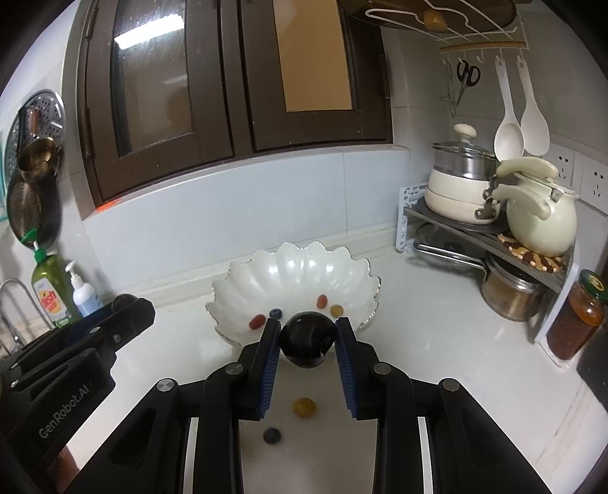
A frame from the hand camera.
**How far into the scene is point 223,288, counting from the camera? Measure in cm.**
about 40.7 cm

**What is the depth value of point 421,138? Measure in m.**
about 0.483 m

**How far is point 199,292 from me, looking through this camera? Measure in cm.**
about 47.8 cm

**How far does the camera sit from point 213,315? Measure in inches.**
about 13.3 in

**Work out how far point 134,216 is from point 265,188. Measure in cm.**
about 27.7 cm

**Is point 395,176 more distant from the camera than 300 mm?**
yes

